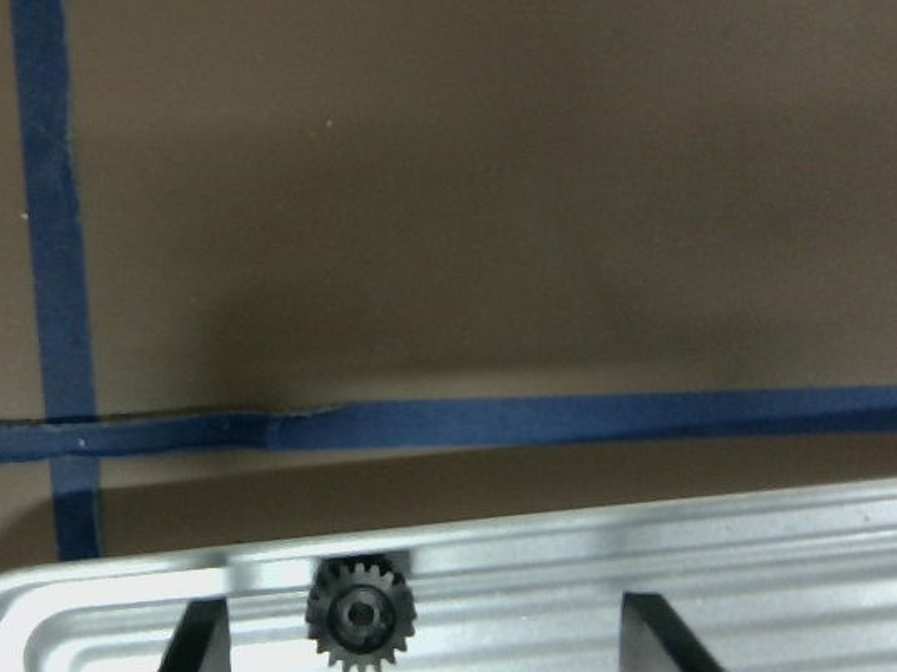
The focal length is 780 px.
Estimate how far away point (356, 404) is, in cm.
16.8
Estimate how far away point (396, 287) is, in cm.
16.6
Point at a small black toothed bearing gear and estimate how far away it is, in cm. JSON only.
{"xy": [362, 614], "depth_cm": 16.7}
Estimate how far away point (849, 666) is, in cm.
17.8
